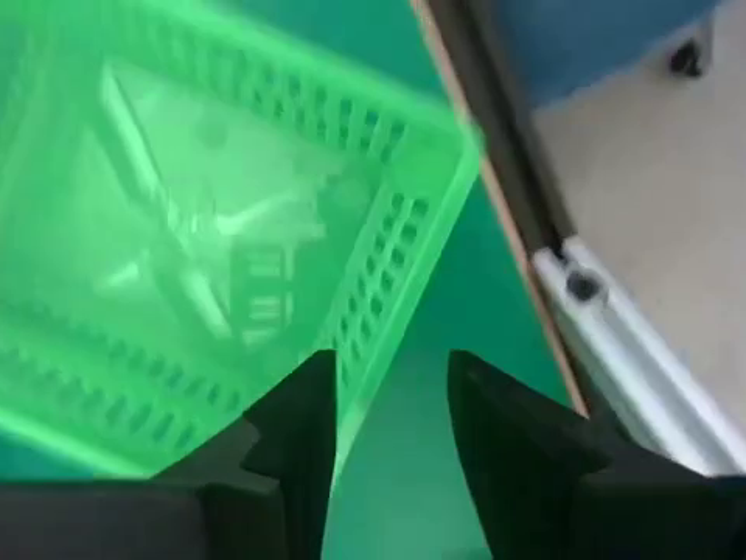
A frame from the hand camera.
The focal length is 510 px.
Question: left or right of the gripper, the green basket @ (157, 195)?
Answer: left

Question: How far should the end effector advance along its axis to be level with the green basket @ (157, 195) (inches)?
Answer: around 3.5 in

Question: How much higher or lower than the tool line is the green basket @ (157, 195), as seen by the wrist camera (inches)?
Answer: 0.9 in up

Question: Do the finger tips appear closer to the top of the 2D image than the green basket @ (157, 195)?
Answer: no

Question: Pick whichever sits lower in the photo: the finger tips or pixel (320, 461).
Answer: pixel (320, 461)

